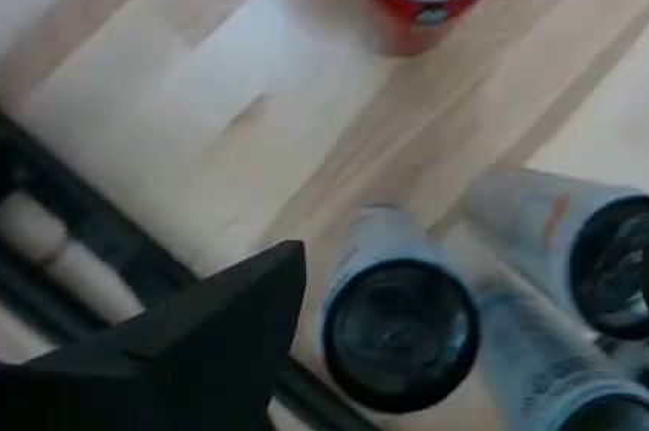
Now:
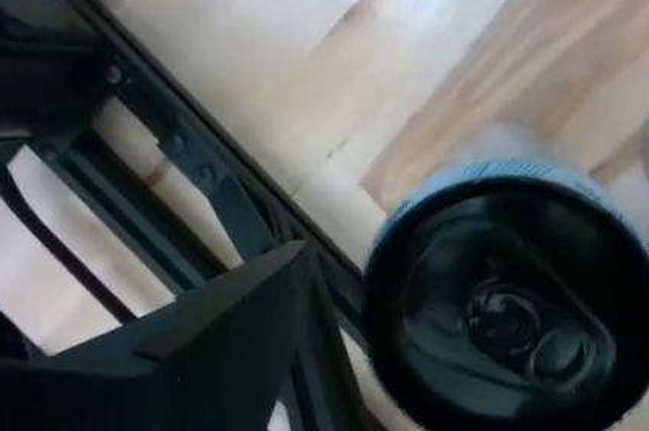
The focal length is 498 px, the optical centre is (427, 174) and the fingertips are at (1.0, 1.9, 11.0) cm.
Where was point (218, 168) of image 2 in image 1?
[125, 245]
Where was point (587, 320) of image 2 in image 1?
[441, 332]
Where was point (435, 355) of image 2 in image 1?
[364, 360]
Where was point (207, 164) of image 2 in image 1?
[115, 241]
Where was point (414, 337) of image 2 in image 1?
[351, 351]
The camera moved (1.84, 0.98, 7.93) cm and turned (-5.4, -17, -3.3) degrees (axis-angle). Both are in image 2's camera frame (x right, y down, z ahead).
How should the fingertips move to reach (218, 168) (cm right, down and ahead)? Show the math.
In image 1: (125, 245)
Lens distortion: small
Corrected for the turn = (125, 245) rotated by (5.4, 17, 3.3) degrees = (300, 180)
Shift in x = 300 − 218 = 82 px
Pixels from centre = 300 − 427 = -127 px
Depth = (focal length × move right − pixels from centre × move ahead) ÷ shift = (498 × 1.84 − (-127) × 7.93) ÷ 82 = (916.32 − (-1007.11)) ÷ 82 = 1923.43 ÷ 82 = 23.5 cm
Right of the camera = (x − centre x) × depth ÷ focal length = (218 − 427) × 23.5 ÷ 498 = -9.9 cm
Down from the camera = (y − centre y) × depth ÷ focal length = (168 − 174) × 23.5 ÷ 498 = -0.3 cm
Offset = (right, down, depth) − fingertips = (-9.9, -0.3, 23.5) − (1.0, 1.9, 11.0) = (-10.9, -2.2, 12.5) cm
Between the fingers? no
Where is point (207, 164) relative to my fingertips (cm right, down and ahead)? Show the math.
In image 1: (115, 241)
Lens distortion: small
Corrected for the turn = (115, 241) rotated by (5.4, 17, 3.3) degrees = (293, 176)
Shift in x = 293 − 207 = 86 px
Pixels from centre = 293 − 427 = -134 px
Depth = (focal length × move right − pixels from centre × move ahead) ÷ shift = (498 × 1.84 − (-134) × 7.93) ÷ 86 = (916.32 − (-1062.62)) ÷ 86 = 1978.94 ÷ 86 = 23.0 cm
Right of the camera = (x − centre x) × depth ÷ focal length = (207 − 427) × 23.0 ÷ 498 = -10.2 cm
Down from the camera = (y − centre y) × depth ÷ focal length = (164 − 174) × 23.0 ÷ 498 = -0.5 cm
Offset = (right, down, depth) − fingertips = (-10.2, -0.5, 23.0) − (1.0, 1.9, 11.0) = (-11.2, -2.4, 12.0) cm
Between the fingers? no
